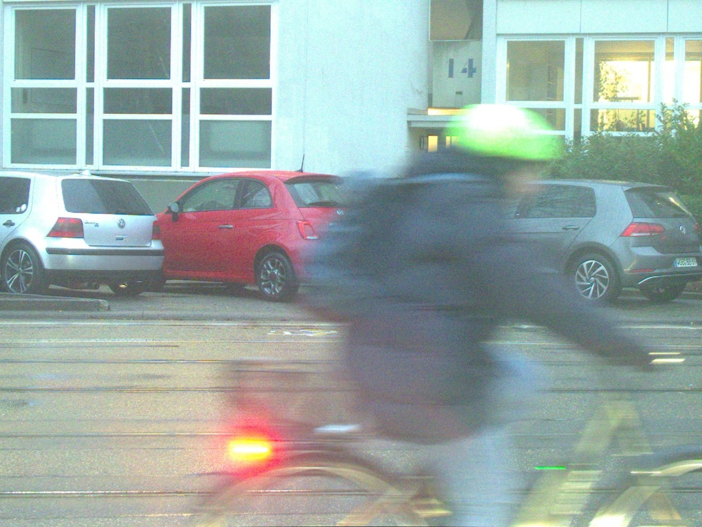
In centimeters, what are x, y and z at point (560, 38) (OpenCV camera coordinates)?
(422, -451, 3030)

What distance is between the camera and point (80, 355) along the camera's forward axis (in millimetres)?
11574

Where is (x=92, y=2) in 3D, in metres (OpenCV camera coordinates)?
(-4.48, -4.48, 26.02)

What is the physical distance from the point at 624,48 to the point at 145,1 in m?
12.9

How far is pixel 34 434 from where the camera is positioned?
27.1ft

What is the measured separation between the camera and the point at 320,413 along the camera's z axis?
389 centimetres

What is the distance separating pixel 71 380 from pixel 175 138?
15.9m

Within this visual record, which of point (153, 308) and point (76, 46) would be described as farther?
point (76, 46)

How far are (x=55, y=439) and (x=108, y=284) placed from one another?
841 cm

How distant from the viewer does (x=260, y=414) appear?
3.95 m

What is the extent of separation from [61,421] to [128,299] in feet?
27.0

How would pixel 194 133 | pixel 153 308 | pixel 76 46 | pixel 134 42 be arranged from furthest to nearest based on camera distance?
pixel 134 42 → pixel 76 46 → pixel 194 133 → pixel 153 308

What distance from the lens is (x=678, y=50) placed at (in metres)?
29.6

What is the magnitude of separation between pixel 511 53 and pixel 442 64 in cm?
187

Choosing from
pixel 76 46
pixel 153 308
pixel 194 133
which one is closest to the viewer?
pixel 153 308

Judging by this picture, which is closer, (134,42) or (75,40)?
(75,40)

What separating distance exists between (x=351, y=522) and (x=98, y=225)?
12.5 meters

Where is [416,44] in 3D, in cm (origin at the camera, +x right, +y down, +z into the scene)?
(132, -440, 3035)

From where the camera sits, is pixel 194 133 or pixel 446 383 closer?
pixel 446 383

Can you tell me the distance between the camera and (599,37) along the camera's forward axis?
30.1m

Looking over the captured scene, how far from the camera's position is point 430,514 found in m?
4.04

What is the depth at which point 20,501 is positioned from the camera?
6.63 meters

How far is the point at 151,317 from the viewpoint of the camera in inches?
592
